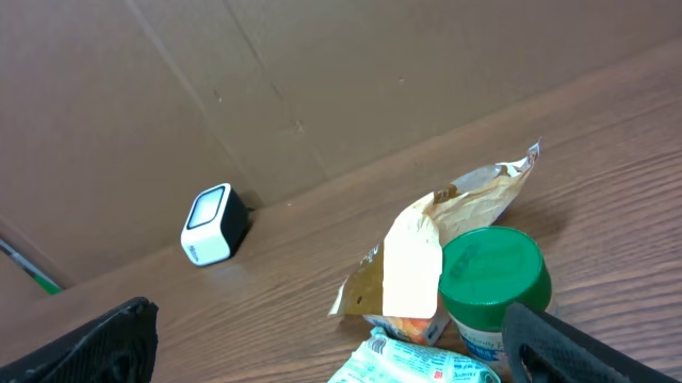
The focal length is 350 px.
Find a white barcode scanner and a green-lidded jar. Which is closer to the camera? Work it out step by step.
White barcode scanner: at (214, 229), depth ~ 56.4 cm
Green-lidded jar: at (496, 276), depth ~ 20.0 cm
Compare the depths: 20.0 < 56.4
Closer to the camera: green-lidded jar
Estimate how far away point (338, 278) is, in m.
0.402
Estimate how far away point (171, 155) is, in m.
0.684
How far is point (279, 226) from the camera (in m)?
0.591
